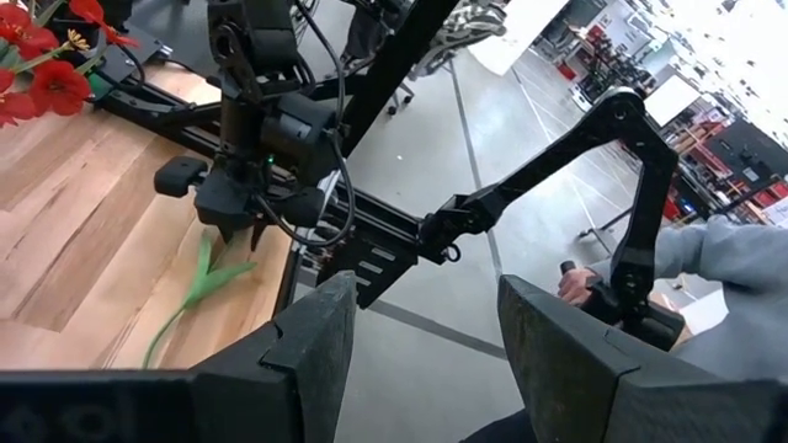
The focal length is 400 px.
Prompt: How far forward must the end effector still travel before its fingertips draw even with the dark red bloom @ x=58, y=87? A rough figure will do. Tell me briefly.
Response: Estimated 158 millimetres.

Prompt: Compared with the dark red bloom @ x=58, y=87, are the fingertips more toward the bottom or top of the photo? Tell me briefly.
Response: The fingertips are nearer the bottom of the photo than the dark red bloom @ x=58, y=87.

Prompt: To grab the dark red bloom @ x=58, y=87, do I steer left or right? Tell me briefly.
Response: Left, judging by the image.

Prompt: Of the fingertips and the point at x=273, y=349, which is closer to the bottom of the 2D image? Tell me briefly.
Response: The point at x=273, y=349 is closer to the bottom edge than the fingertips.

